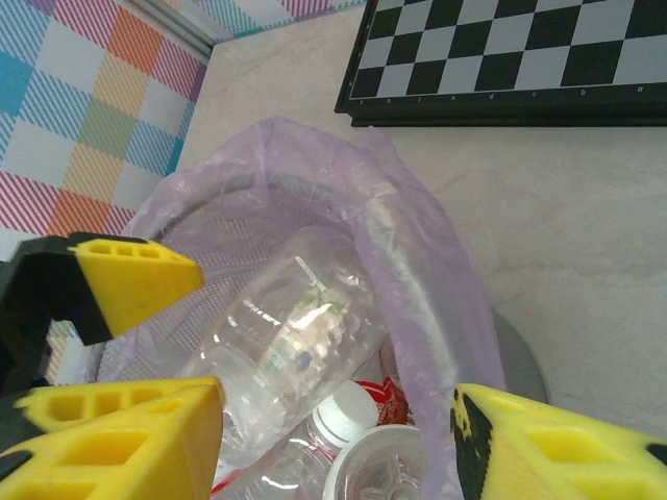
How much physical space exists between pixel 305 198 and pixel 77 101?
726mm

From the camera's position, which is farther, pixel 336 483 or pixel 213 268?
pixel 213 268

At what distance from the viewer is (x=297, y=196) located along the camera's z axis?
0.179 metres

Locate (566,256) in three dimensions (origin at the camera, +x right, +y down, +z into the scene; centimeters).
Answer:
(21.4, 0.5, 36.5)

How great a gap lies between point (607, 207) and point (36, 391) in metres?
0.413

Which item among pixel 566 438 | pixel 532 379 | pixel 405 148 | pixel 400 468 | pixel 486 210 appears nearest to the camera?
pixel 566 438

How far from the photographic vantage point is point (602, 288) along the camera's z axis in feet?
1.126

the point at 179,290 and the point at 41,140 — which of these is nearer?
the point at 179,290

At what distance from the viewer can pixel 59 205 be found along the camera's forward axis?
71.1 cm

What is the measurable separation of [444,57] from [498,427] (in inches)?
17.82

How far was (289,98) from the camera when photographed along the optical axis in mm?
645

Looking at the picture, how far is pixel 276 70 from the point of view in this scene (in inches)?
26.80

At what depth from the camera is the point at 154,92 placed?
81.0 centimetres

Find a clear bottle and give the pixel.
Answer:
[293,333]

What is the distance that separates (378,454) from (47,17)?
2.712 ft

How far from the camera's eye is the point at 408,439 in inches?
6.74

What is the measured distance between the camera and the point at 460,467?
0.286ft

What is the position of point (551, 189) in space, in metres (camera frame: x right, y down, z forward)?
(0.211, -0.059, 0.385)
